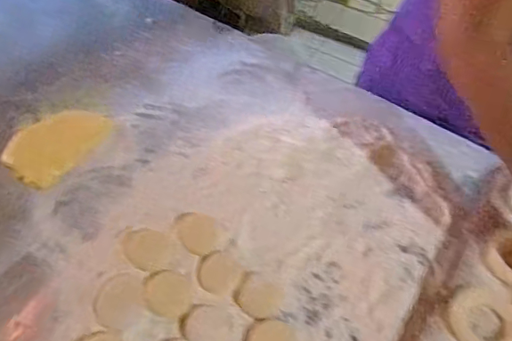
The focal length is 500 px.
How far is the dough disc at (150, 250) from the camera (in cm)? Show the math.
Opposite edges: (122, 249), (172, 249)
Real size ≈ 5.9 cm
Apparent size = 172 - 122 = 50 px
Distance from the camera = focal length · real size / apparent size = 500 · 5.9 / 50 = 59.0 cm
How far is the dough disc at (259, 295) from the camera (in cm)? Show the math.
Opposite edges: (238, 286), (279, 309)
Real size ≈ 5.2 cm
Apparent size = √((279 - 238)² + (309 - 286)²) = 47 px
Distance from the camera = focal length · real size / apparent size = 500 · 5.2 / 47 = 55.3 cm
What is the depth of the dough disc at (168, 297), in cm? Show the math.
Opposite edges: (144, 293), (193, 293)
Real size ≈ 5.5 cm
Apparent size = 193 - 144 = 49 px
Distance from the camera = focal length · real size / apparent size = 500 · 5.5 / 49 = 56.1 cm
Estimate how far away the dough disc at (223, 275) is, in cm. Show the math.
Opposite edges: (197, 271), (244, 271)
Real size ≈ 5.3 cm
Apparent size = 244 - 197 = 47 px
Distance from the camera = focal length · real size / apparent size = 500 · 5.3 / 47 = 56.4 cm
